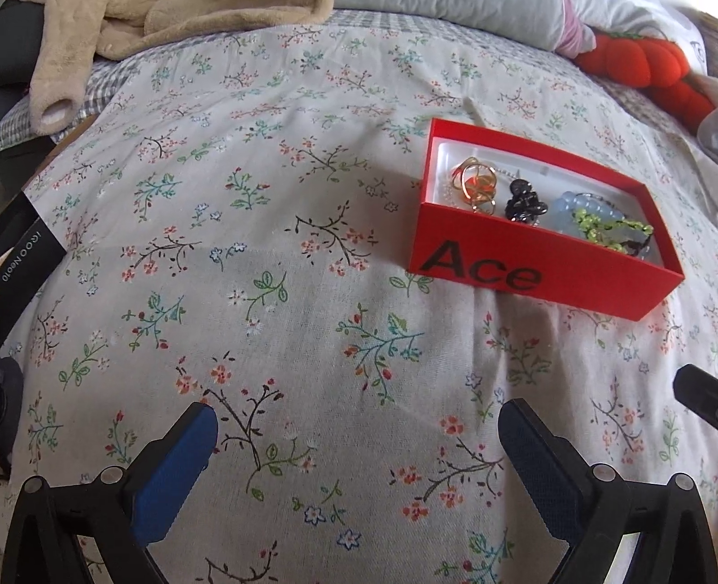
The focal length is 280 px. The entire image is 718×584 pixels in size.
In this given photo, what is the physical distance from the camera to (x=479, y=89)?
1.162 ft

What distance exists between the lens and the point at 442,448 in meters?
0.145

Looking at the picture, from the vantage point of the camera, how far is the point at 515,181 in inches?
6.62

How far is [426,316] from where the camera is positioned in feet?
0.609

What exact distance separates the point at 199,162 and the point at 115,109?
1.259 ft

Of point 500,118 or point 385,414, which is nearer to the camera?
point 385,414

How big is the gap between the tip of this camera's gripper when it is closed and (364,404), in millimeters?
30

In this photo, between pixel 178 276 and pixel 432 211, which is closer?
pixel 432 211

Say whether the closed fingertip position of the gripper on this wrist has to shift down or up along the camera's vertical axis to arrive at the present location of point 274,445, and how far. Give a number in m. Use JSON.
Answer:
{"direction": "down", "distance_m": 0.033}

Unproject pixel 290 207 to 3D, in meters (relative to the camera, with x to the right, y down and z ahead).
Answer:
(-0.048, -0.065, 0.216)

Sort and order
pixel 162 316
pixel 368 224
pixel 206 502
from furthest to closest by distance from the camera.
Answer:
1. pixel 368 224
2. pixel 162 316
3. pixel 206 502

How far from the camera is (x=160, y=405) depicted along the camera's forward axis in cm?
14.4

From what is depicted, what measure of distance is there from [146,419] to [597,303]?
10.95 inches

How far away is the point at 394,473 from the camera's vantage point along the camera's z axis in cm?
13.7

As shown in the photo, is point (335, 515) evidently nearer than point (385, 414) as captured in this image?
Yes

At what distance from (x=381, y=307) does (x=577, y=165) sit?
0.180 m

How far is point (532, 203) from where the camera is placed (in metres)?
0.164

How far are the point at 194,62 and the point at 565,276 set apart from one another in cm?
57.3

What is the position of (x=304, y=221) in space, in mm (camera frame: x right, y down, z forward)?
(-36, -53, 209)

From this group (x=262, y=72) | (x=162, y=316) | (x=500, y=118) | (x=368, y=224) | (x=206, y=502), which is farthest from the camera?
(x=262, y=72)

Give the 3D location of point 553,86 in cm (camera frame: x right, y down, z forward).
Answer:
(28.4, -31.7, 34.6)

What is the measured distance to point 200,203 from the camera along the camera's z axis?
22.0cm

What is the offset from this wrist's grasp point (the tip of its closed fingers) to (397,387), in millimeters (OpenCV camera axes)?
(19, 8, 32)

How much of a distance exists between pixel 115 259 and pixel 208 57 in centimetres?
40.1

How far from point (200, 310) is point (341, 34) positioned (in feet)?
1.413

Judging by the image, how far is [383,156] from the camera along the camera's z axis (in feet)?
0.816

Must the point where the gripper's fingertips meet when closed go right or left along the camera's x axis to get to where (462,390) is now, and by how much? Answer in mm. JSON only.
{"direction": "right", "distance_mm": 54}
